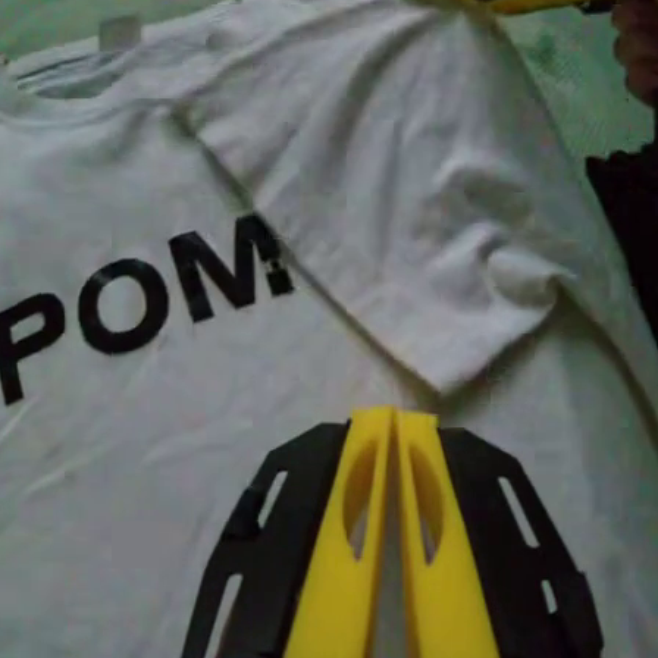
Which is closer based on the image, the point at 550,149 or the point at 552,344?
the point at 552,344

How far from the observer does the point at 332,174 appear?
0.292m

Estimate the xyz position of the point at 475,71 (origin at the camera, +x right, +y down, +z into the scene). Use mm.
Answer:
(121, -248, 343)

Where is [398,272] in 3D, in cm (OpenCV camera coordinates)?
(4.4, -3.7, 26.8)

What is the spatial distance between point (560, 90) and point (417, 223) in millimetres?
356

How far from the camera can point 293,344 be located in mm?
241

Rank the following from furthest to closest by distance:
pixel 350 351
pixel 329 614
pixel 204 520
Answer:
pixel 350 351 → pixel 204 520 → pixel 329 614

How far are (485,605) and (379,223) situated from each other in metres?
0.251

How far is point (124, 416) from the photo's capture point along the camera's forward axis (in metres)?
0.212

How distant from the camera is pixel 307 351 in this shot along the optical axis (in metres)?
0.241

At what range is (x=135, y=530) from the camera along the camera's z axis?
19.2 cm

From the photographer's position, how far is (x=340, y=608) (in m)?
0.062

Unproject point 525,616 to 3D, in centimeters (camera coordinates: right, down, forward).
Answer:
(3.4, 5.0, 5.5)

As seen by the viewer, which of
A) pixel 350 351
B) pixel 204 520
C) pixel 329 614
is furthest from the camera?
pixel 350 351

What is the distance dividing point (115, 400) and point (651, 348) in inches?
14.88

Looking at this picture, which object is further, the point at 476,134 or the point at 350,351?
the point at 476,134

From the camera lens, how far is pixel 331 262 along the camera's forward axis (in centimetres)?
26.4

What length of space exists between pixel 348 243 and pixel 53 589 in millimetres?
269

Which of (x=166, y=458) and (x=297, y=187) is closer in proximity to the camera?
(x=166, y=458)

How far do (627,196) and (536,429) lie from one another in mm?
253

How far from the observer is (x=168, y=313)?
0.774ft

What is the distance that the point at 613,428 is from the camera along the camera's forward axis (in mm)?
250
